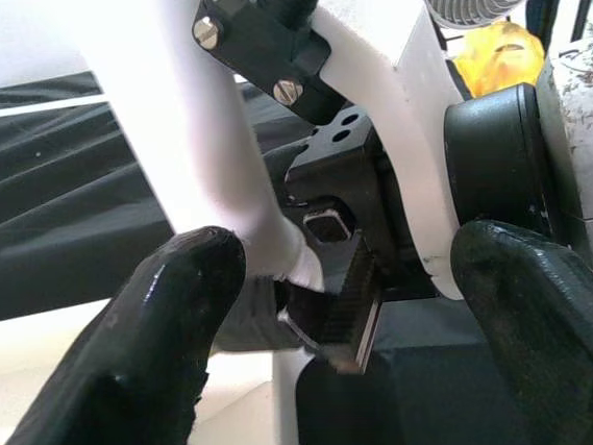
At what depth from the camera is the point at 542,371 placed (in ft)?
0.21

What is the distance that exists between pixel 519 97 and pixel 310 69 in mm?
49

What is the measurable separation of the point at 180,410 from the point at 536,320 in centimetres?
5.9

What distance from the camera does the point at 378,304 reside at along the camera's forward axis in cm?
11.8

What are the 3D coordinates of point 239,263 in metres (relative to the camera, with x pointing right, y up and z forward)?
(-0.013, -0.009, 0.096)

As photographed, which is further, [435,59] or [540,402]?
[435,59]

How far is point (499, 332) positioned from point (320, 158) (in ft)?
0.19

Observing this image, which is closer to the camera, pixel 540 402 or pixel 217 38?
pixel 540 402

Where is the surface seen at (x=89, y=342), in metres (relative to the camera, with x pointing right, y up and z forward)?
(-0.030, -0.018, 0.063)

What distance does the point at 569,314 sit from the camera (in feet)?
0.19

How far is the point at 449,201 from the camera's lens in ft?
0.33

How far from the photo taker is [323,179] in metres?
0.11

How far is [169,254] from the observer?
0.246ft

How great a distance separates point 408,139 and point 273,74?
0.108ft

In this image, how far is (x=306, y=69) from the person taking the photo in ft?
0.29

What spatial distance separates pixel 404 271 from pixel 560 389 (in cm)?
5.7

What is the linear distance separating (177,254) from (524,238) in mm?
62

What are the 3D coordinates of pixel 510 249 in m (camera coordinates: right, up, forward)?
(0.039, -0.005, 0.075)

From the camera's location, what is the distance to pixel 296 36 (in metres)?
0.09

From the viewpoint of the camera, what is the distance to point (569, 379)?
5.9 cm
